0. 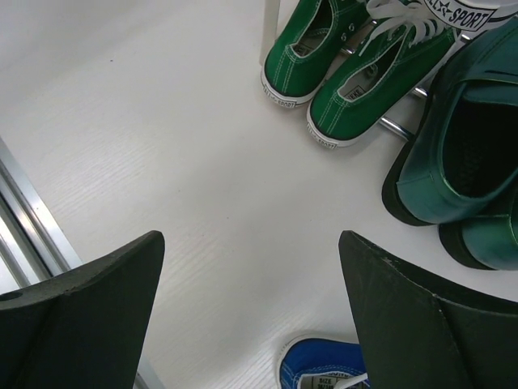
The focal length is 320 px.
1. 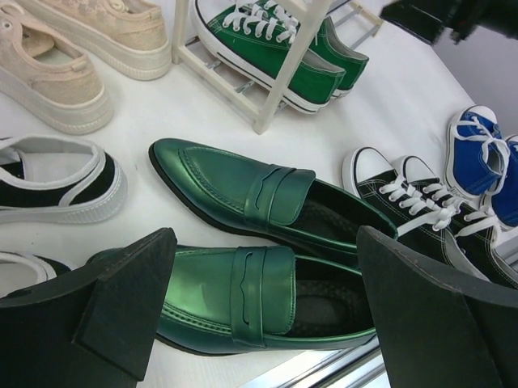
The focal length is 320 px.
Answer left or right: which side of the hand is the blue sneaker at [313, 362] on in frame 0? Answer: right
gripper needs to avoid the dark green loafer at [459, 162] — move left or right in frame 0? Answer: left
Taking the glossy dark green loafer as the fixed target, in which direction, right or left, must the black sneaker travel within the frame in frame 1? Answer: left
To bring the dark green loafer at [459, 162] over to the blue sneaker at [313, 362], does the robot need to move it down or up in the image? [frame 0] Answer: down
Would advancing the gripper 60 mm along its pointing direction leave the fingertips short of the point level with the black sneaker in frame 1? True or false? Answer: True.
